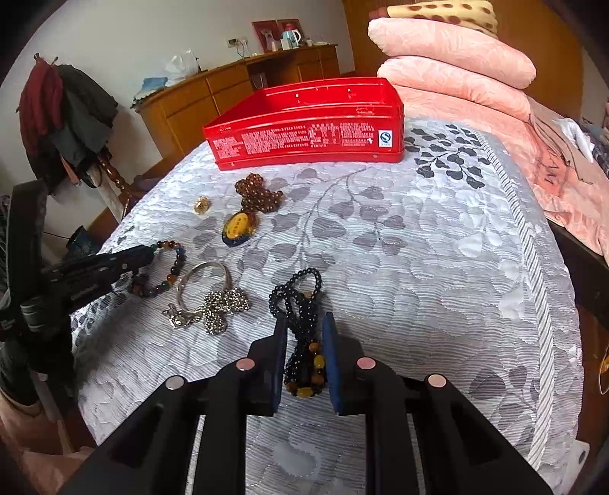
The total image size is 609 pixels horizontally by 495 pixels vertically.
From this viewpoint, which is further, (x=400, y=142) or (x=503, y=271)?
(x=400, y=142)

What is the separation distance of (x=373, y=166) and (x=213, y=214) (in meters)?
0.181

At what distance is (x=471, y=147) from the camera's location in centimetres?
24.1

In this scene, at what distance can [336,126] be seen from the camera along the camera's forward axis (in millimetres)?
216

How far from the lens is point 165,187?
12.27 inches

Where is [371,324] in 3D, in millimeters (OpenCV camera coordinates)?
(40, 38, 132)

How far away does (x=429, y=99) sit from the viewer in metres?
0.565

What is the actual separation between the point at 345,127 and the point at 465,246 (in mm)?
165

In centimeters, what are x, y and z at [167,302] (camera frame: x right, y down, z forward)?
(-11.4, 3.6, 16.9)

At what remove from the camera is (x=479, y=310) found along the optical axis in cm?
11.8

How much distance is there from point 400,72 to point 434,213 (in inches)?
32.79

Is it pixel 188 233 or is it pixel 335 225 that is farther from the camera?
pixel 188 233

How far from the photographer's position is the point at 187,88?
1.093 m

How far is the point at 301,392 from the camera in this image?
0.334 feet

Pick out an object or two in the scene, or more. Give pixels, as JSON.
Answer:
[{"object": "black bead string", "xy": [300, 305]}]

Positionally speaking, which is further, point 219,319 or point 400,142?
point 400,142

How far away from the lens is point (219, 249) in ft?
0.646

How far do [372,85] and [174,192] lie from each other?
15.11 inches
